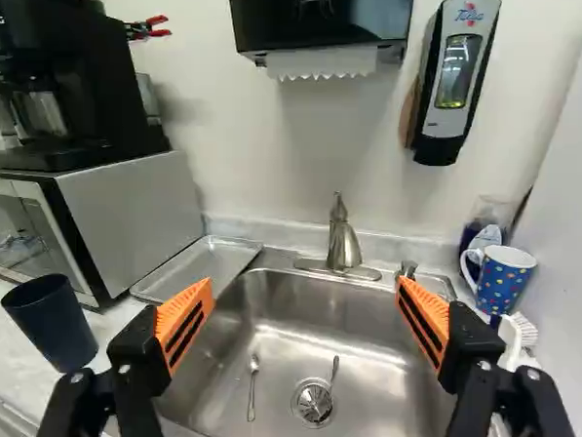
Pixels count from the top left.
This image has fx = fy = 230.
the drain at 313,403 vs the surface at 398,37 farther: drain at 313,403
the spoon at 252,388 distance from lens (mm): 581
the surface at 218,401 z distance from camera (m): 0.55
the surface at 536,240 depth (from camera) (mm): 444
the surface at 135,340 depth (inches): 4
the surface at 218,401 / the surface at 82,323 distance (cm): 35
